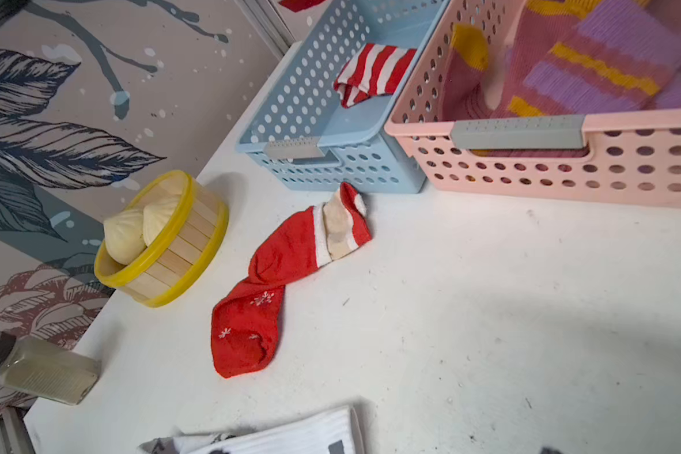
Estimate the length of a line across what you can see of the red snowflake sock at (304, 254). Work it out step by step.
Actual span ≈ 20.8 cm
Edges: (214, 365), (356, 191)
Span in pixels = √((356 − 214)² + (365 − 191)²) = 225 px
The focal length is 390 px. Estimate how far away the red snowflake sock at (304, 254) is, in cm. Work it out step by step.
Depth = focal length × actual span / span in pixels = 390 × 20.8 / 225 = 36.1 cm
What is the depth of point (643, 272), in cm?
23.3
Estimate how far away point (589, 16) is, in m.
0.289
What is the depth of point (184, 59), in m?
0.674
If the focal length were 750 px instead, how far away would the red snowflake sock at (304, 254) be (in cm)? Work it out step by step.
Depth = focal length × actual span / span in pixels = 750 × 20.8 / 225 = 69.3 cm
